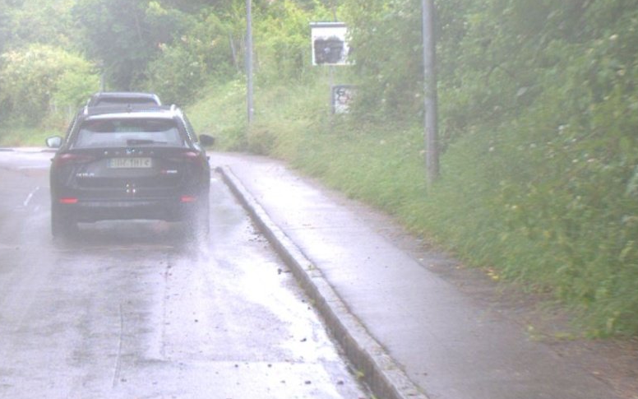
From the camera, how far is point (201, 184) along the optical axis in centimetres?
2976

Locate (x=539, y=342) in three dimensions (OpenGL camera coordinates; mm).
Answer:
(1273, -821, -16397)

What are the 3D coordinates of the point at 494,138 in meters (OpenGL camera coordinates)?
(1.81, 0.63, -29.32)

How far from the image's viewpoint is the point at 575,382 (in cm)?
1408

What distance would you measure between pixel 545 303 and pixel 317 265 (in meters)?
6.48

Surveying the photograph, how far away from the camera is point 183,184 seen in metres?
29.7

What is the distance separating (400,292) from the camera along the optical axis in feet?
64.8

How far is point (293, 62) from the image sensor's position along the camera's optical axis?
3047 inches

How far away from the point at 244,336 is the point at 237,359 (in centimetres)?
148

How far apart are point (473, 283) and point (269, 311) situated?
1.50 m

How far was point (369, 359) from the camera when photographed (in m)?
17.2

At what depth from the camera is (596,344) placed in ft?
52.2

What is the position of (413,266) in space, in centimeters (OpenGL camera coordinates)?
(75, -52, -2247)

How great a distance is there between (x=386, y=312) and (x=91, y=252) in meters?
11.8

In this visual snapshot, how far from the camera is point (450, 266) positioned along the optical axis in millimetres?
22431

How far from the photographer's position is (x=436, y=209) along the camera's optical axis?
28282mm

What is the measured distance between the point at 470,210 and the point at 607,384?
1249cm
